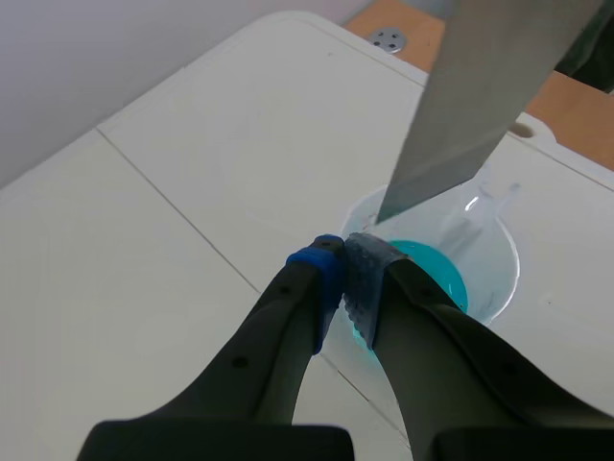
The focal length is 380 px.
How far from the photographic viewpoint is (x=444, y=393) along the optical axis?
0.069m

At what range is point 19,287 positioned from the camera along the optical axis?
12.29 inches

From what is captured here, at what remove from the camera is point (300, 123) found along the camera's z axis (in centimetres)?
37.0

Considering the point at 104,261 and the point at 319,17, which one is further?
the point at 319,17

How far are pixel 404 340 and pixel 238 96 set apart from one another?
36.5 cm

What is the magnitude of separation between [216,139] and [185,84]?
0.094 meters

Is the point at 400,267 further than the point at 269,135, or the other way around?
the point at 269,135

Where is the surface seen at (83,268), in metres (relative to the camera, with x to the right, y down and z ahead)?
(-0.191, 0.026, 0.316)

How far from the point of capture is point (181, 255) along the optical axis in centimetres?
31.4

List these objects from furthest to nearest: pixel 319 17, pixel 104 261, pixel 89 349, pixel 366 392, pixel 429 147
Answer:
pixel 319 17 > pixel 104 261 > pixel 89 349 > pixel 366 392 > pixel 429 147

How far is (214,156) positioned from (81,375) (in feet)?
0.698

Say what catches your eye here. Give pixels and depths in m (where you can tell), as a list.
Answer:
- solution [436,264]: 0.266 m
- plate [489,96]
- beaker [499,289]

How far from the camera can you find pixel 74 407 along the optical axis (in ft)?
0.865

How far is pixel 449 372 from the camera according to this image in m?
0.068

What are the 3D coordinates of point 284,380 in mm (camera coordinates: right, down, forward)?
(-5, 27, 72)

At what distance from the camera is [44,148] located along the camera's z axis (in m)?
0.512

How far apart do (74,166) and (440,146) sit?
14.47 inches

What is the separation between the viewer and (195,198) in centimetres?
34.0
